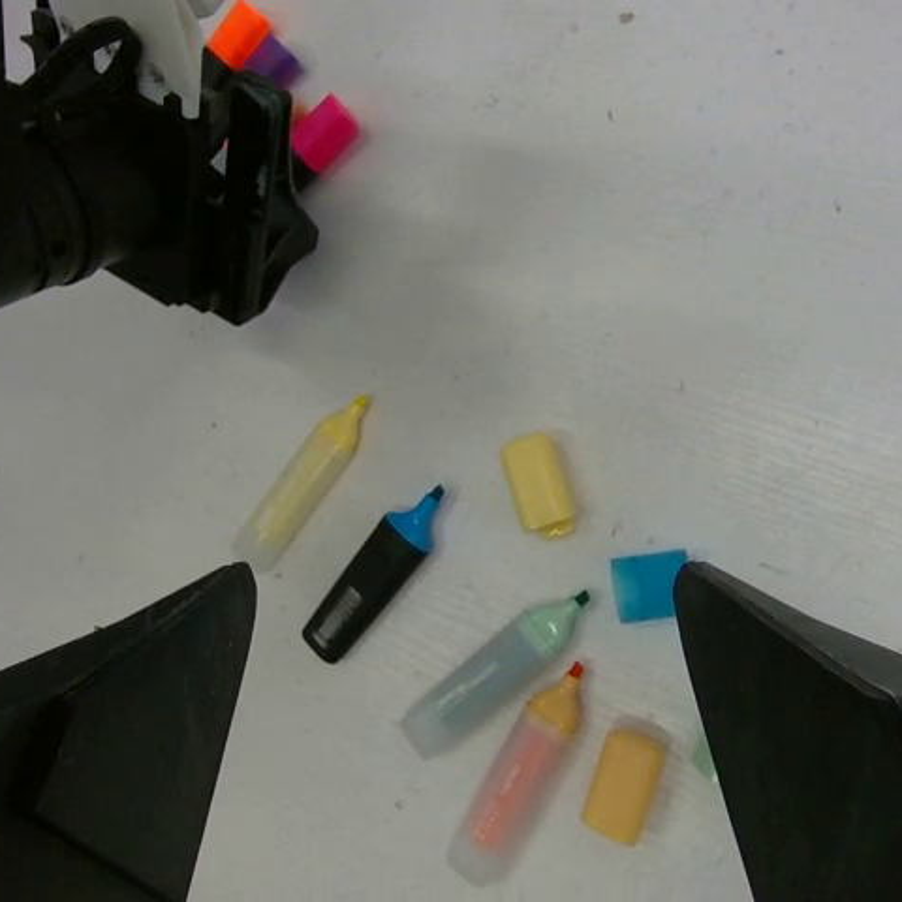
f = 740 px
The side of the gripper that the purple cap @ (280,57) is on is the left.
To be level with the purple cap @ (280,57), the gripper must still advance 33.2 centimeters.
The blue cap @ (645,577) is positioned to the gripper's right.
